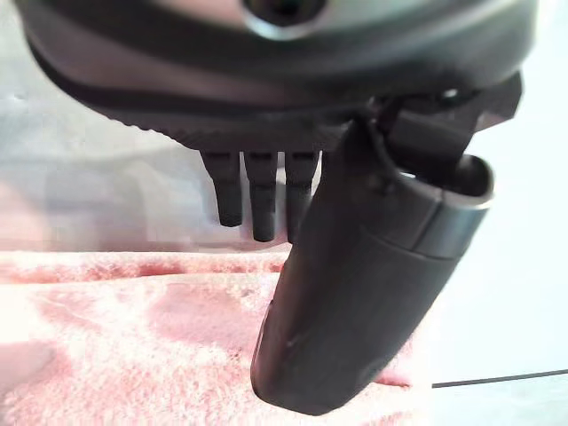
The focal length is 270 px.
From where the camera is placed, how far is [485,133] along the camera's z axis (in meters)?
0.186

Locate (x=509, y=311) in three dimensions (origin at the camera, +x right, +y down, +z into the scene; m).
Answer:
(0.213, 0.085, 0.253)

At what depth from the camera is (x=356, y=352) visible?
0.064 meters

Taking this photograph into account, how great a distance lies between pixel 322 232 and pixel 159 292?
0.396 feet

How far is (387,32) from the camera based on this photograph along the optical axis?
0.041 metres

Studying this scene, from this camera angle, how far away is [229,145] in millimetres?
88

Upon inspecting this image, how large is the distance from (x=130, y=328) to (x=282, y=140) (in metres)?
0.130

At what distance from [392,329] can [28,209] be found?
198 millimetres

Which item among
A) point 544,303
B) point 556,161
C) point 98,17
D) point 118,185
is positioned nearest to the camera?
point 98,17

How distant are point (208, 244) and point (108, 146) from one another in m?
0.079

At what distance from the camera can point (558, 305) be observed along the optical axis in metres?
0.260

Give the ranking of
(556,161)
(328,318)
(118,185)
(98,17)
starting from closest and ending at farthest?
1. (98,17)
2. (328,318)
3. (118,185)
4. (556,161)

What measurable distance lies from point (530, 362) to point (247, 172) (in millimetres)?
353

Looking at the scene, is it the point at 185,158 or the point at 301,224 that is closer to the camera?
the point at 301,224

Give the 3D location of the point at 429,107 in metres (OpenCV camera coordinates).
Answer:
(0.026, -0.021, 0.048)

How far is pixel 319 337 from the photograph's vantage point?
0.065 m

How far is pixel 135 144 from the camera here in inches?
6.03

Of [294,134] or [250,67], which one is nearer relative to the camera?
[250,67]

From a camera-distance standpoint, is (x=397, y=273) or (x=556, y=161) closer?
(x=397, y=273)

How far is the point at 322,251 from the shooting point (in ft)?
0.198

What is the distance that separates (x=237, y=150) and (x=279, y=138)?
2.8 cm

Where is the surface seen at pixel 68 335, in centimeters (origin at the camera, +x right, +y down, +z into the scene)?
(-11.0, 5.8, 13.6)

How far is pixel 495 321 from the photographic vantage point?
0.255 meters
